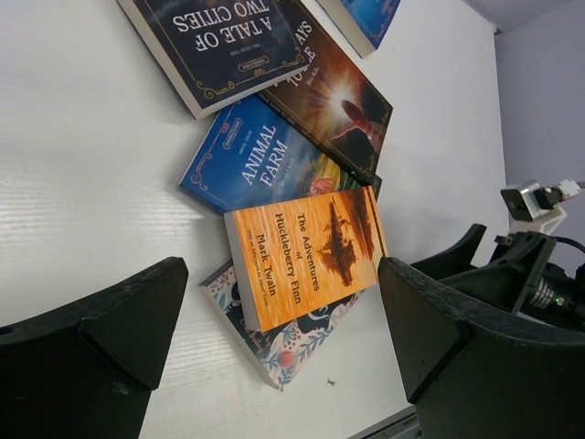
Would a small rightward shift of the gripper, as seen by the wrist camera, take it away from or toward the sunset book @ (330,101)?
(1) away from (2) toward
(2)
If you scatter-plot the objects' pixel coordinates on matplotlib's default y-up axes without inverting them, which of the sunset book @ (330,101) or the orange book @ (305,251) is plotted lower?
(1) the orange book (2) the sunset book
(2)
